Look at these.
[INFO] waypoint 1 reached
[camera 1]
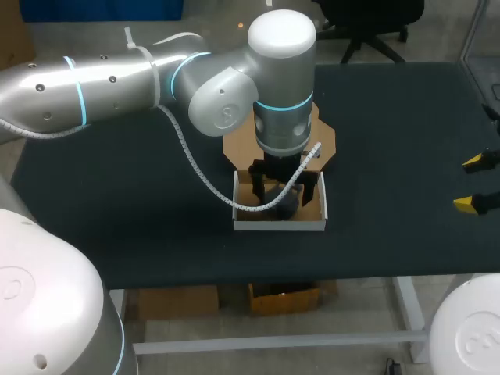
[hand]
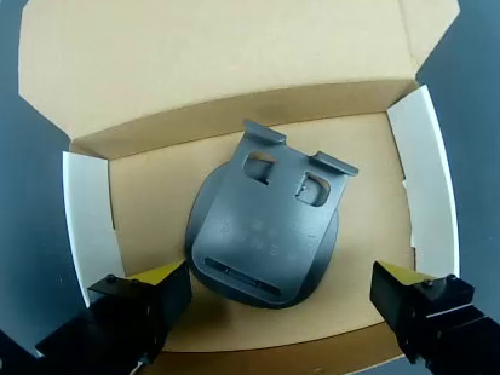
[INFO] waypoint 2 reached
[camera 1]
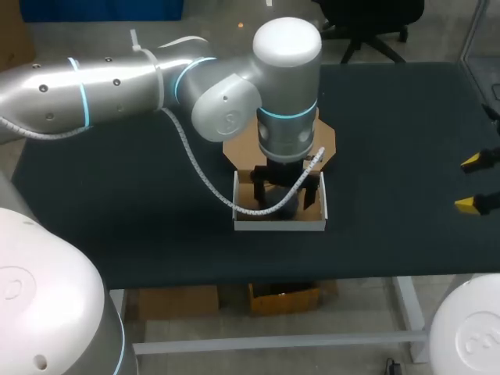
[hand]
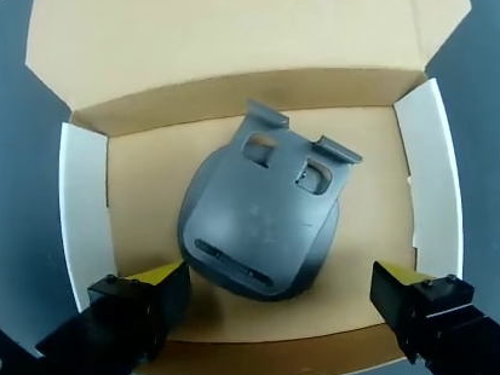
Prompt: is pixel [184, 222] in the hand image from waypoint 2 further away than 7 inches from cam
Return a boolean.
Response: False

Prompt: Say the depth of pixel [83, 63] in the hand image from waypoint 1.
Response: The camera is 4.2 inches from pixel [83, 63] in the hand image from waypoint 1.

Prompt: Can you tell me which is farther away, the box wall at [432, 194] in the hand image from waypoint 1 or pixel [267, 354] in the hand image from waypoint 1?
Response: That would be pixel [267, 354] in the hand image from waypoint 1.

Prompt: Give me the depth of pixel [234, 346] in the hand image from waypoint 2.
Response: Depth: 5.4 inches.

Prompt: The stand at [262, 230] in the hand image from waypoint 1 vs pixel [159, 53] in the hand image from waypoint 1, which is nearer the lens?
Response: The closer one is pixel [159, 53] in the hand image from waypoint 1.

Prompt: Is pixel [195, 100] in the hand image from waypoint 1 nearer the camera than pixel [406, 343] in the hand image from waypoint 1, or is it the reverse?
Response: That would be pixel [406, 343] in the hand image from waypoint 1.

